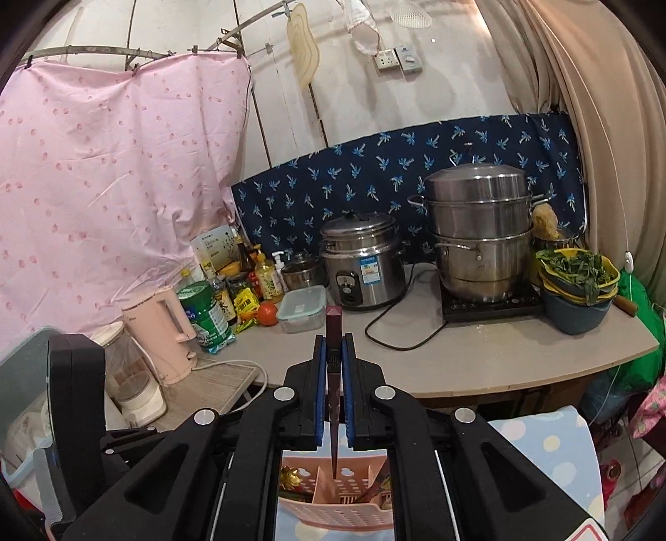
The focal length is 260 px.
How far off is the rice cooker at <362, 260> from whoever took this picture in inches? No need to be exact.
28 inches
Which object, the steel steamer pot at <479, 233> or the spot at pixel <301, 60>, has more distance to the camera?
the spot at pixel <301, 60>
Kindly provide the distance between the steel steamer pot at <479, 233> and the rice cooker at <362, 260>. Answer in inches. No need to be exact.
13 inches
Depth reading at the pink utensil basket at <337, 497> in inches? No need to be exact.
11 inches
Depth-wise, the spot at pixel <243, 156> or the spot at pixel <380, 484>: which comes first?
the spot at pixel <380, 484>
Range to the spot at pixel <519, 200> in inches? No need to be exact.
17 inches
